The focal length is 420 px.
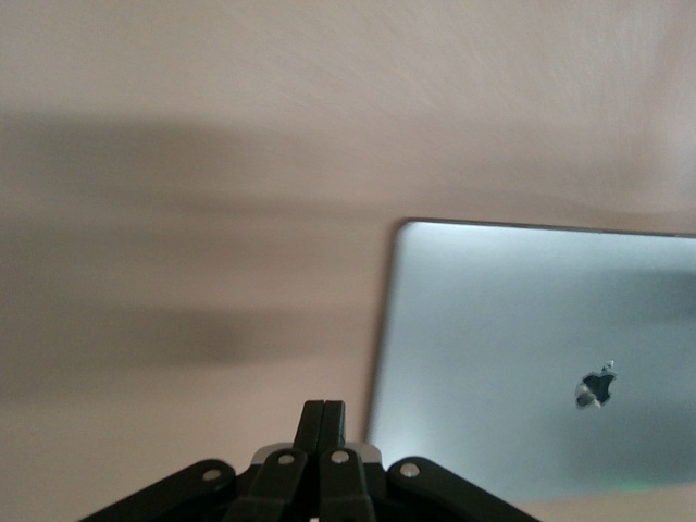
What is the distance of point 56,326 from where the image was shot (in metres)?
0.21

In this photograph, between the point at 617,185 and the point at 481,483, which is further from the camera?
the point at 481,483

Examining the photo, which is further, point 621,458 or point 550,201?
point 621,458

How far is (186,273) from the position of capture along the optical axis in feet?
0.72

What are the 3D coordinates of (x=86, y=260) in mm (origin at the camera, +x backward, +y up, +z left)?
(-206, 3, 131)

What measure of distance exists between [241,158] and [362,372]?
0.15 meters

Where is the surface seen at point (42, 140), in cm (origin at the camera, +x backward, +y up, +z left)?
(-18.5, 5.5, 13.6)

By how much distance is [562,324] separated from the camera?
277mm

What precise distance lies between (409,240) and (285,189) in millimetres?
73

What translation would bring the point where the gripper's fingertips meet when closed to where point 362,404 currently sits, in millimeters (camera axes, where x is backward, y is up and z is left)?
(-110, -28, -18)

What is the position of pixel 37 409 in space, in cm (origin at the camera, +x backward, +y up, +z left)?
(-22.9, -7.9, 17.2)

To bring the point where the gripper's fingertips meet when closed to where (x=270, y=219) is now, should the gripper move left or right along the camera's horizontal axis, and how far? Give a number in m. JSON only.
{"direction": "left", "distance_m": 0.032}

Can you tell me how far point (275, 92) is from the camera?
0.20 metres

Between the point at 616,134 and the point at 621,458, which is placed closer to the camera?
the point at 616,134

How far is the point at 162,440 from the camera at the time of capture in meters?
0.25

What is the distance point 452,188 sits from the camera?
0.23m

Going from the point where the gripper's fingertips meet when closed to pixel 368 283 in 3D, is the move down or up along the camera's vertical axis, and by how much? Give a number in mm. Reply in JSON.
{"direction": "up", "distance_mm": 52}

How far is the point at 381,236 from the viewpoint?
0.23m

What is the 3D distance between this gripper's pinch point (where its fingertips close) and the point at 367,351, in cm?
9.8

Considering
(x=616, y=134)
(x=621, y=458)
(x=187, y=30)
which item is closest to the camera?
(x=187, y=30)

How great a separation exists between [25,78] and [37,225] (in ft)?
0.21

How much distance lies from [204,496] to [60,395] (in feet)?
0.58

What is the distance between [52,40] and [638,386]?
40.8 centimetres

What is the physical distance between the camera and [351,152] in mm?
214

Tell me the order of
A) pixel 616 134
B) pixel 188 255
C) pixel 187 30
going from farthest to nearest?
pixel 616 134 > pixel 188 255 > pixel 187 30

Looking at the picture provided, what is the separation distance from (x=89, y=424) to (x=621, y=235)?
33.7 centimetres

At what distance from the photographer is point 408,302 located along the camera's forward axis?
9.76 inches
